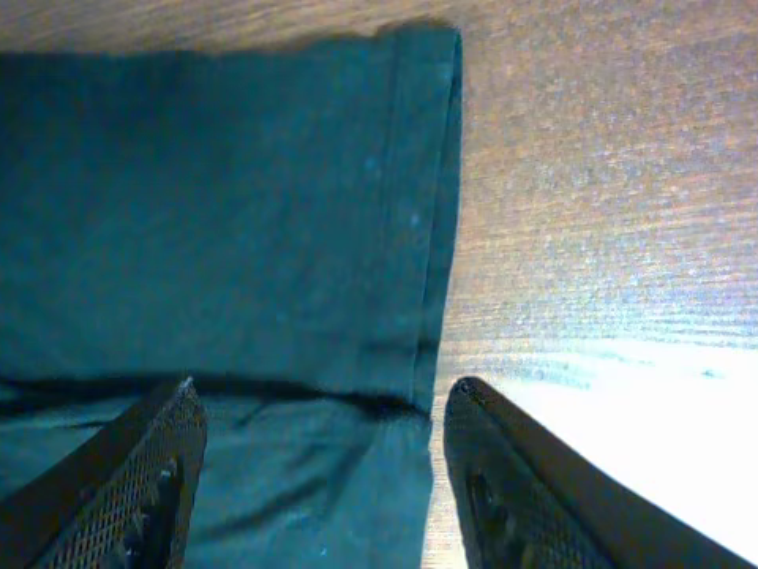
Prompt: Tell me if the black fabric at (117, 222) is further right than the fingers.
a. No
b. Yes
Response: a

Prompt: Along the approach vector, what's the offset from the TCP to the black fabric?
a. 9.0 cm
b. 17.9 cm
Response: b

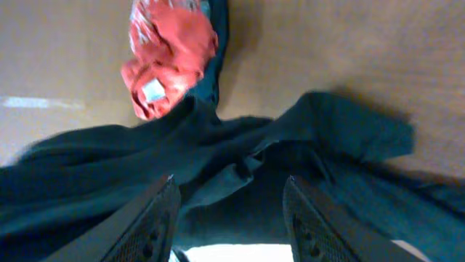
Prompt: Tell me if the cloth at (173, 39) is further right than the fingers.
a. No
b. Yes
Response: a

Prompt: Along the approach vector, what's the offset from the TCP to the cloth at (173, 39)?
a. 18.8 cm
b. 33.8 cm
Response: b

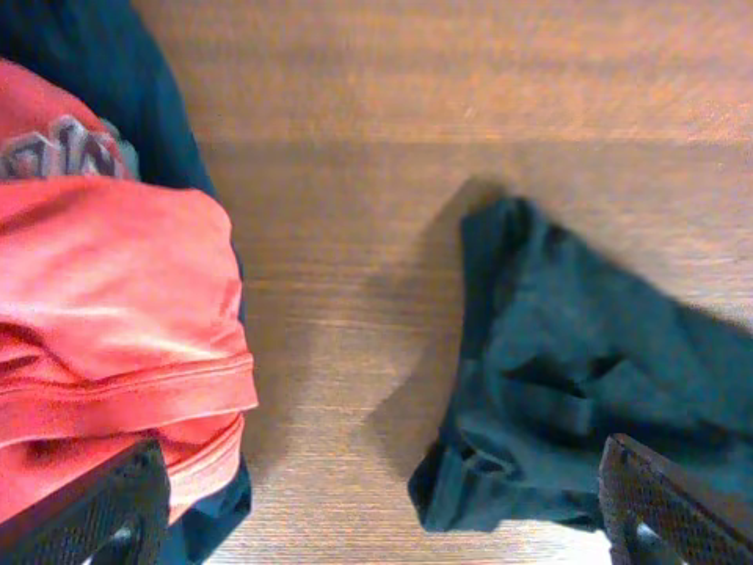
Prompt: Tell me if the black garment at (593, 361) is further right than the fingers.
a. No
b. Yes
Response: b

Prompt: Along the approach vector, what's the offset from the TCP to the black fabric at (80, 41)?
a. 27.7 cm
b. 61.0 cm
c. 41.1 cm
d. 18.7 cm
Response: d

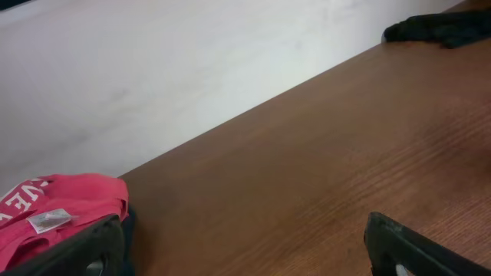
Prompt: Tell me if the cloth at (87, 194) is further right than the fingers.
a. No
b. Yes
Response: a

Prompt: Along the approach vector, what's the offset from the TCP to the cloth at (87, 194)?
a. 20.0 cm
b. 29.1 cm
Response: a

